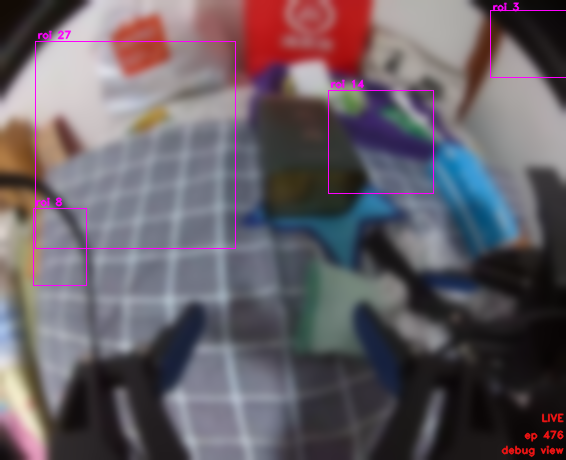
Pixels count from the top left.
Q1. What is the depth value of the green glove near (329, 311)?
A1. 5.8 inches

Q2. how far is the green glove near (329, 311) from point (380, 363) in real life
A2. 2.9 inches

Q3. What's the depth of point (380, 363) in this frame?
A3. 2.9 inches

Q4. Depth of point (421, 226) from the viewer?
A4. 8.0 inches

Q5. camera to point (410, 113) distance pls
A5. 12.0 inches

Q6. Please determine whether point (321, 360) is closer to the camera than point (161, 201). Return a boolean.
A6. true

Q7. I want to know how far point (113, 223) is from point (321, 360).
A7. 9.1 inches

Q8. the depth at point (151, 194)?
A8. 7.6 inches

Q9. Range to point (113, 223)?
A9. 6.9 inches

